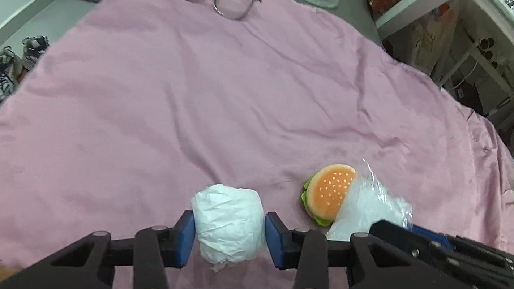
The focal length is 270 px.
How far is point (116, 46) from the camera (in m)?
0.277
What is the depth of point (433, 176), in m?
0.281
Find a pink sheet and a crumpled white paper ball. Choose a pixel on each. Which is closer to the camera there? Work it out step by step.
Pink sheet: at (169, 100), depth ≈ 25.9 cm
Crumpled white paper ball: at (228, 226), depth ≈ 13.5 cm
Comparison: 13.5 < 25.9
Closer: crumpled white paper ball
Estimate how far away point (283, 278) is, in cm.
20.0
